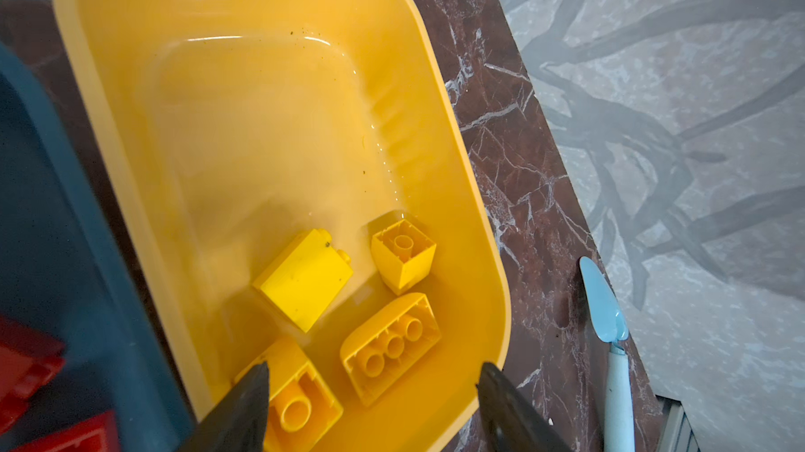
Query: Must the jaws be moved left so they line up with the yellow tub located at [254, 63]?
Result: yes
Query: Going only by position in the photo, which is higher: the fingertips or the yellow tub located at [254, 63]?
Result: The yellow tub located at [254, 63] is higher in the photo.
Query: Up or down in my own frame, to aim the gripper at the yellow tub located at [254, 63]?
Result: In the end effector's frame, the vertical direction toward the yellow tub located at [254, 63] is up.
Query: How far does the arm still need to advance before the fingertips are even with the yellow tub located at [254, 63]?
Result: Ignoring sideways offset, the yellow tub located at [254, 63] is ahead of the fingertips along the gripper's axis by 5.6 in.
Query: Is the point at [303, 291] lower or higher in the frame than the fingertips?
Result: The point at [303, 291] is higher in the frame.
